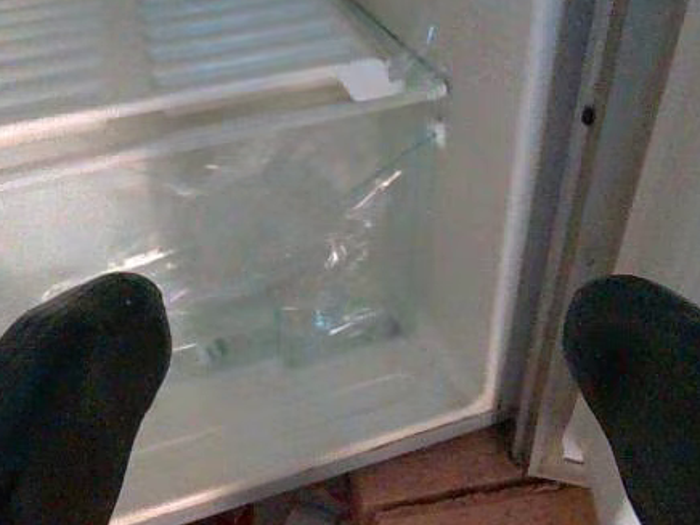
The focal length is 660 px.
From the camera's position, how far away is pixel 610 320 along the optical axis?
0.301 ft

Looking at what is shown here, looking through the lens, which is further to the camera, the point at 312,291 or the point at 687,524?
the point at 312,291

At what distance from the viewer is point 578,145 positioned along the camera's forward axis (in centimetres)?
30.2

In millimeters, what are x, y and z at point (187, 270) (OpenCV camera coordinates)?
(-107, 5, 426)

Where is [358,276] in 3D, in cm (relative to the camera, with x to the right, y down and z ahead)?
(0.6, 1.1, 47.8)

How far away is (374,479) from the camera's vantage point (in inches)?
19.18

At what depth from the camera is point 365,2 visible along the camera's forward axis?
0.434 metres

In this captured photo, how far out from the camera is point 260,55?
356mm

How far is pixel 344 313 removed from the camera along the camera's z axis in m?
0.497

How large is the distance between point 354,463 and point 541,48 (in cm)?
31.0

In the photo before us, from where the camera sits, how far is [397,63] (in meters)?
0.359

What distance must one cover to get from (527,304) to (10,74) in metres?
0.320

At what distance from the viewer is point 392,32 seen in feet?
1.312

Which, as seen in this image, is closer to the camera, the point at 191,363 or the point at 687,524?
the point at 687,524

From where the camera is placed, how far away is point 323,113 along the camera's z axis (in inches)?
14.37

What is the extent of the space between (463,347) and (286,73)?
0.718 ft

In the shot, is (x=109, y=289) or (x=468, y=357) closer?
(x=109, y=289)

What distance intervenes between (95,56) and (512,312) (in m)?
0.281

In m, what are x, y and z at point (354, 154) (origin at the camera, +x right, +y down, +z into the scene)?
(0.002, -0.065, 0.401)

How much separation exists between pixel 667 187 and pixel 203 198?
0.249 metres

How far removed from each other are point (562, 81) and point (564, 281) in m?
0.116
